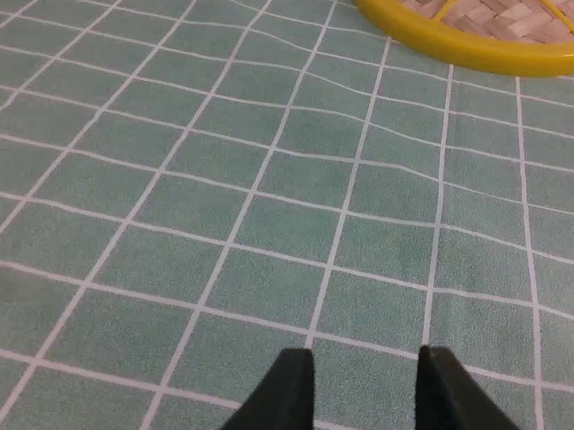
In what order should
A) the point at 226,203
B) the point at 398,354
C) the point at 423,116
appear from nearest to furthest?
1. the point at 398,354
2. the point at 226,203
3. the point at 423,116

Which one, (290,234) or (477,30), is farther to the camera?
(477,30)

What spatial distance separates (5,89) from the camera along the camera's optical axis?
38.7 centimetres

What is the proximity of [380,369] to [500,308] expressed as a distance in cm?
7.3

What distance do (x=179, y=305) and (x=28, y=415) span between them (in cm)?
7.2

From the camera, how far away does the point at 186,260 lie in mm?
301

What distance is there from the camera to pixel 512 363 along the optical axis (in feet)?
0.890

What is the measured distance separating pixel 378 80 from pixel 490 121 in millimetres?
82

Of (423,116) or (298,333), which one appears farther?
(423,116)

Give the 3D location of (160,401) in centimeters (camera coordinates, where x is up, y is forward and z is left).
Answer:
(-7.2, 24.7, 4.9)

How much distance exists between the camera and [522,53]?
44.3 centimetres

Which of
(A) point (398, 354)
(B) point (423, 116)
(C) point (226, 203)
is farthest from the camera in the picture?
(B) point (423, 116)

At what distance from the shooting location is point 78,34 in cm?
43.9

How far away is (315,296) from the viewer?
291mm

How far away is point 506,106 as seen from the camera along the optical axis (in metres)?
0.424

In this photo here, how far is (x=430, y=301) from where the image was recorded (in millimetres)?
293

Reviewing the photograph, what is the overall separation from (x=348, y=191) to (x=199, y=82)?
13.1 cm

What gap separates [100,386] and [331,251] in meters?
0.123

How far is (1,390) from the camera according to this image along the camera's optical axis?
24.6 centimetres

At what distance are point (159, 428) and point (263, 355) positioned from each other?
5.0 cm

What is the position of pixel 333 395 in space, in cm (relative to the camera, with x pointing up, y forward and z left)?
(-7.4, 25.2, -1.9)

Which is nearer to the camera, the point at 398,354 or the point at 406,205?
the point at 398,354

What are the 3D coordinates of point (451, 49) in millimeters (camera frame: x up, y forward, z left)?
(120, 449, -119)
